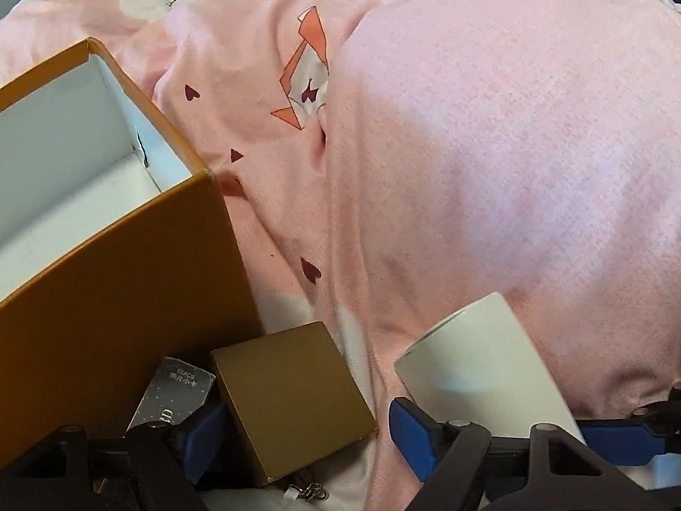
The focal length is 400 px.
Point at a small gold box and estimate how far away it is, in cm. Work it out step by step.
Pixel: (293, 396)
Opposite edges: (270, 334), (318, 460)
Span in the image = √((318 − 270)² + (460 − 334)²) = 135 px
Actual span ≈ 5.7 cm
Depth = focal length × actual span / span in the image = 400 × 5.7 / 135 = 16.9 cm
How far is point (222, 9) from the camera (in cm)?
27.1
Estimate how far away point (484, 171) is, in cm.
12.2
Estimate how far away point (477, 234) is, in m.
0.130
